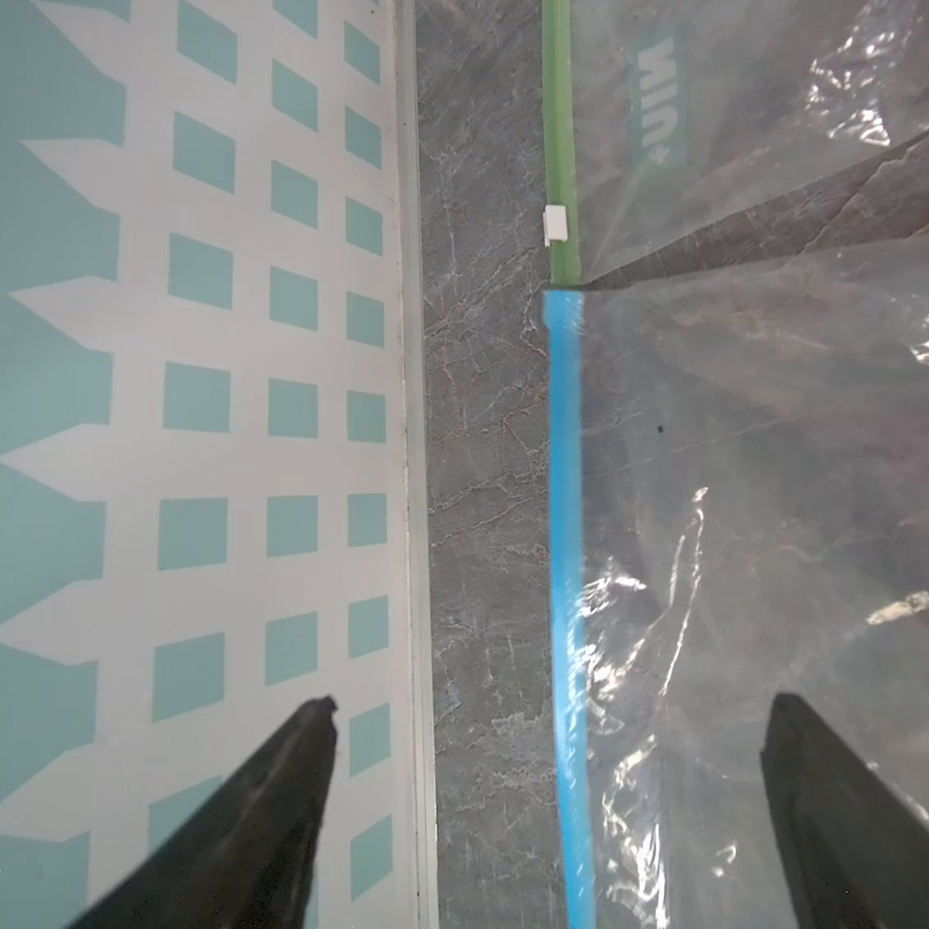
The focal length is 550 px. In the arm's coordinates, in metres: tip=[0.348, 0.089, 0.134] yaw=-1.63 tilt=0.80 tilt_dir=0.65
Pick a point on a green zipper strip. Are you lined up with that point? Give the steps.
Green zipper strip: pixel (558, 37)
Going straight down, the gripper lands at: (740, 604)
Error right in the picture ≈ -0.071 m
Error up in the picture ≈ 0.234 m
Picture right, in the arm's axes = (cos(yaw), sin(yaw)) = (cos(-1.63), sin(-1.63)) = (-0.059, -0.998)
Picture up, in the arm's axes = (-sin(yaw), cos(yaw)) = (0.998, -0.059)
Move = error right × picture right + error up × picture up = -0.071 × (-0.059, -0.998) + 0.234 × (0.998, -0.059) = (0.238, 0.057) m
Goal = tip + move = (0.348, 0.089) + (0.238, 0.057) = (0.586, 0.146) m
Distance to move = √(0.238² + 0.057²) = 0.245 m
Lined up (within 0.02 m)? 0.245 ≥ 0.02, so no
